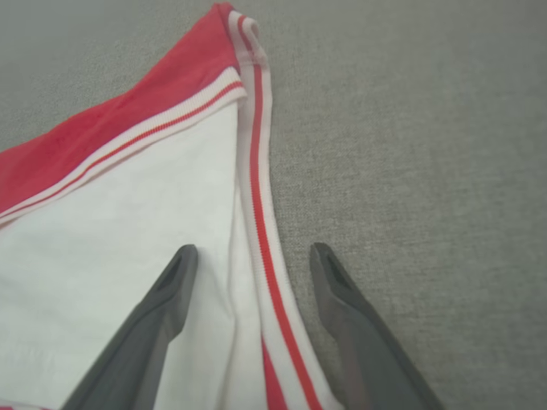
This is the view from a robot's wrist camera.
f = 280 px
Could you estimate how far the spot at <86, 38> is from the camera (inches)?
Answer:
9.6 inches
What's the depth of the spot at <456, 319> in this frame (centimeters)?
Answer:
7.7 centimeters
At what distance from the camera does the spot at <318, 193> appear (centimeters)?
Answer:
10.2 centimeters
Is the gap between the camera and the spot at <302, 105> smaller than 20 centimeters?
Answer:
yes
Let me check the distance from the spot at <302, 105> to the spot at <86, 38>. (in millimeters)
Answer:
239 millimeters
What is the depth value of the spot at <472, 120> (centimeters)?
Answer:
10.1 centimeters
